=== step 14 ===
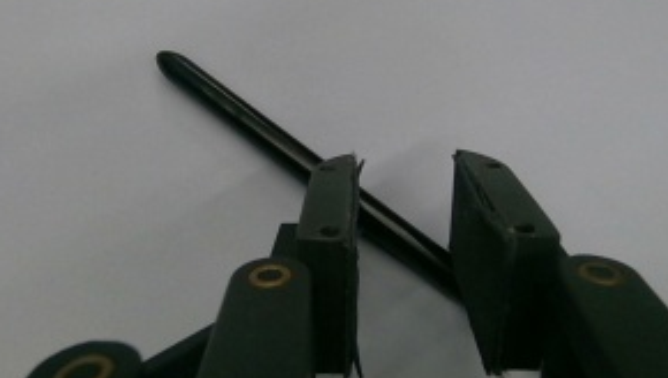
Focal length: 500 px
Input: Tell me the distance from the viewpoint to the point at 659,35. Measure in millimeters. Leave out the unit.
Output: 137
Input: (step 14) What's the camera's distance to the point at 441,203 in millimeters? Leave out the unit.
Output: 118
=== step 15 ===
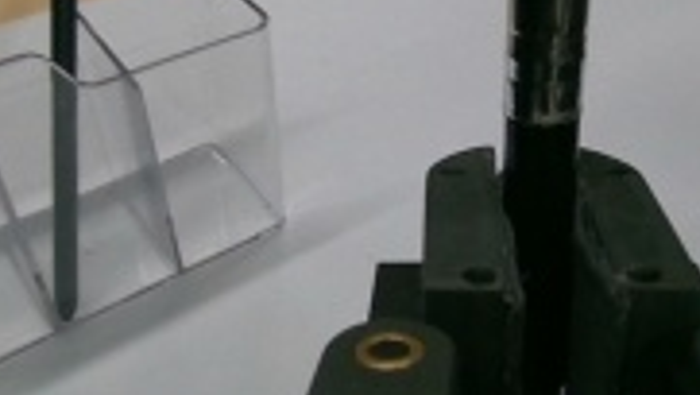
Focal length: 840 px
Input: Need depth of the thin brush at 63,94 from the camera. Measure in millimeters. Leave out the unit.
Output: 225
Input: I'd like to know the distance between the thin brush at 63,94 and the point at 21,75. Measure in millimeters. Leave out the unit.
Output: 12
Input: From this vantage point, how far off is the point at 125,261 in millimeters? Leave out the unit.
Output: 275
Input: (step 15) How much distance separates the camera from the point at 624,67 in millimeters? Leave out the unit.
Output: 379
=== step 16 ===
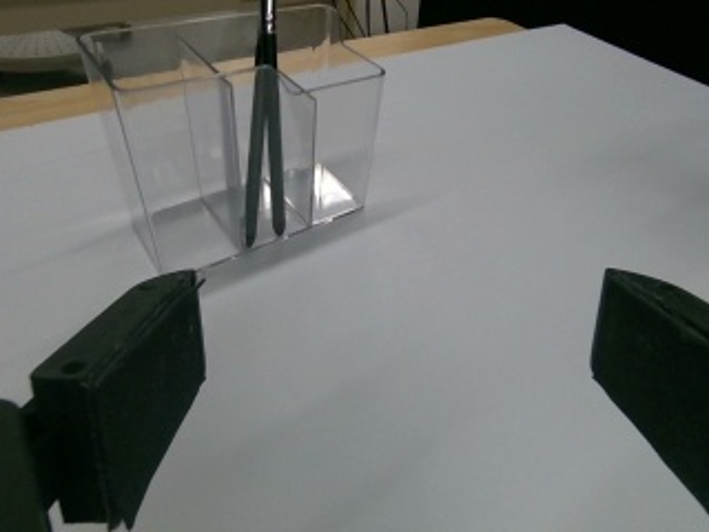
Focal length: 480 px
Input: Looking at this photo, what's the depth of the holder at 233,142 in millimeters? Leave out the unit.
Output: 211
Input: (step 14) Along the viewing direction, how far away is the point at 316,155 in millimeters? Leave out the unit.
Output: 120
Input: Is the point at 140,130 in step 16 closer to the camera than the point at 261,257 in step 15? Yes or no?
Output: yes
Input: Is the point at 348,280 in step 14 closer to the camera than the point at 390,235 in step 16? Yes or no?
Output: yes
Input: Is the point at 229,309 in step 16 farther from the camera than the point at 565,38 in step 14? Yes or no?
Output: yes
